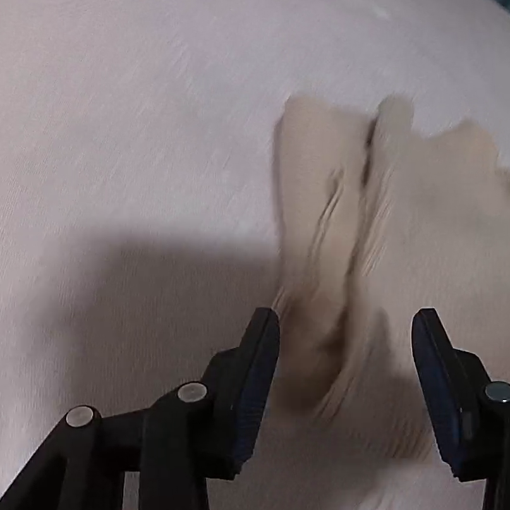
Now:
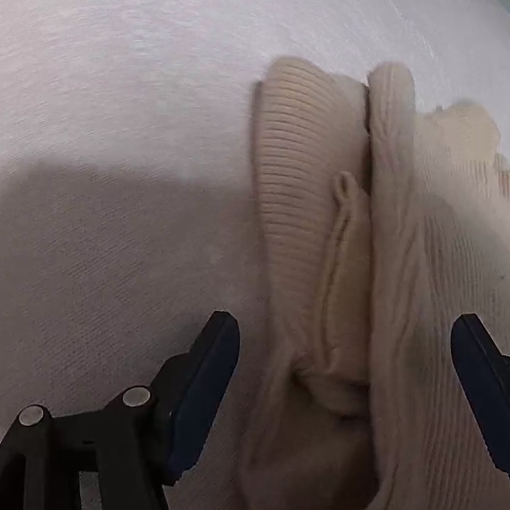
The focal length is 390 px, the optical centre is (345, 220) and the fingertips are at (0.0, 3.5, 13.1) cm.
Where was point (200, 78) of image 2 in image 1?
[235, 121]
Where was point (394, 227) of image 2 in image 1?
[376, 234]
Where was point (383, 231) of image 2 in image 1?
[368, 238]
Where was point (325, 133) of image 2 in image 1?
[326, 156]
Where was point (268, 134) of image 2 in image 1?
[284, 159]
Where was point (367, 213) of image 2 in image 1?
[359, 224]
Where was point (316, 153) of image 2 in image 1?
[316, 172]
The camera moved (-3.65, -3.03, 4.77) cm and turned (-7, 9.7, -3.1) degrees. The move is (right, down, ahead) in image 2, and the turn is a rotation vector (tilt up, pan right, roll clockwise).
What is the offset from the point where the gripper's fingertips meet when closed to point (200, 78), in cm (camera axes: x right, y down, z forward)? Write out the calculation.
Same point in image 1: (235, 121)
Lens distortion: too large to triangulate
Depth ≈ 17.1 cm
Right of the camera ≈ -7.1 cm
Down from the camera ≈ -6.9 cm
Offset = (right, down, depth) − fingertips = (-7.1, -6.9, 17.1) − (0.0, 3.5, 13.1) = (-7.1, -10.4, 4.0) cm
Would the fingertips close on that exact spot? no
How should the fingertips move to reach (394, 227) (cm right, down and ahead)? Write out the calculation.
Same point in image 1: (376, 234)
Lens distortion: small
Without the rotation = (376, 234) rotated by (7, -9.7, 3.1) degrees = (310, 186)
Parallax in x = 310 − 394 = -84 px
Pixels from centre = 310 − 345 = -35 px
Depth = (focal length × move right − pixels from centre × move ahead) ÷ parallax = (390 × (-3.65) − (-35) × 4.77) ÷ (-84) = (-1423.5 − (-166.95)) ÷ (-84) = -1256.55 ÷ (-84) = 15.0 cm
Right of the camera = (x − centre x) × depth ÷ focal length = (394 − 345) × 15.0 ÷ 390 = 1.9 cm
Down from the camera = (y − centre y) × depth ÷ focal length = (227 − 220) × 15.0 ÷ 390 = 0.3 cm
Offset = (right, down, depth) − fingertips = (1.9, 0.3, 15.0) − (0.0, 3.5, 13.1) = (1.9, -3.2, 1.9) cm
Would the fingertips close on that exact spot? no
